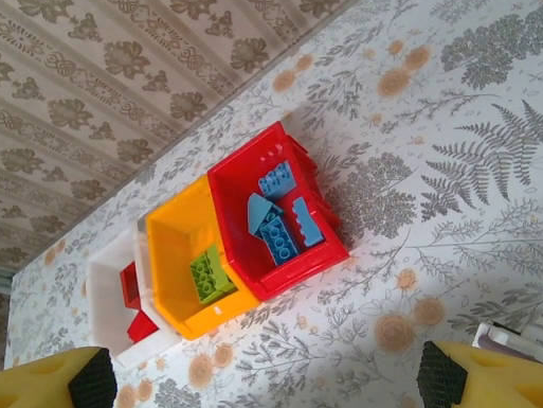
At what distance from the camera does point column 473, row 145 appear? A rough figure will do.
44 cm

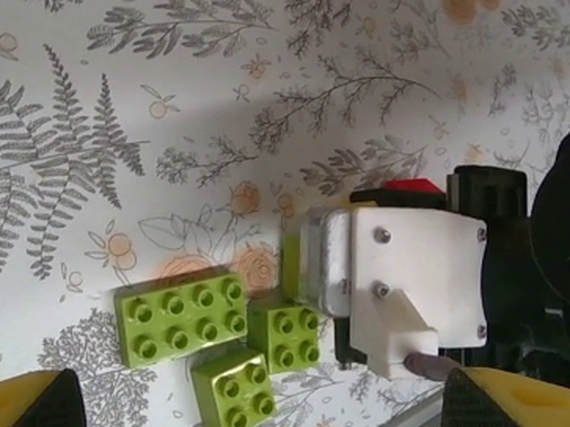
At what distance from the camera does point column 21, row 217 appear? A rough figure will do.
25 cm

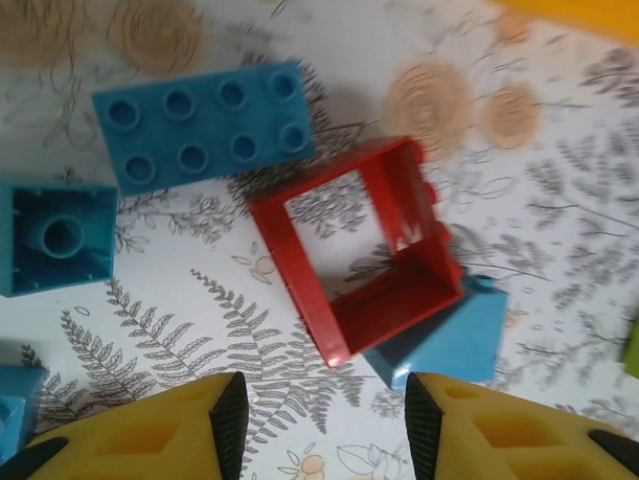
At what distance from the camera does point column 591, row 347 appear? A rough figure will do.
23 cm

